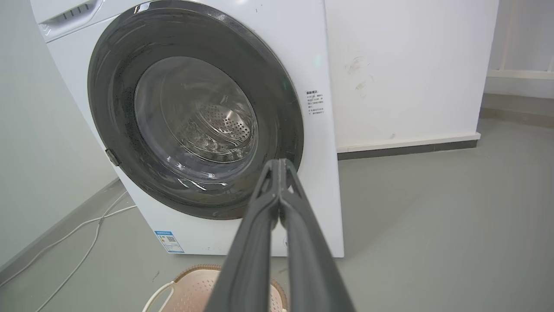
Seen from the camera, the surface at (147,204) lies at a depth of 64.4 cm.
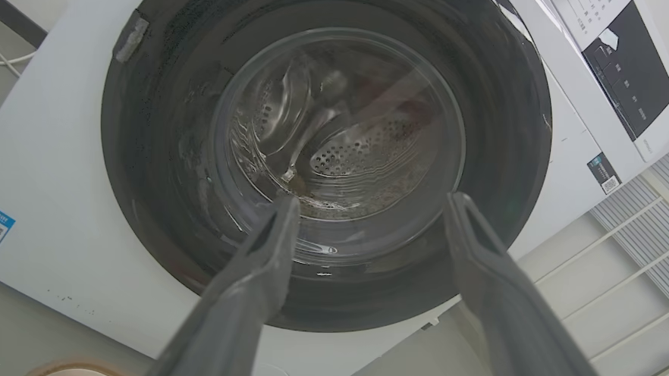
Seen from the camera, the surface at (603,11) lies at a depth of 37.4 cm.
